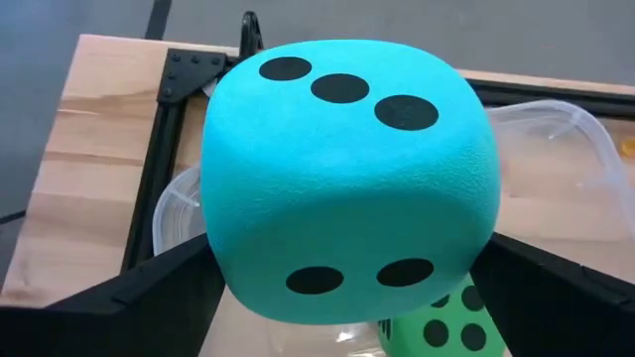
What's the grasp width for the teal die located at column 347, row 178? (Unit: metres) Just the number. 0.073
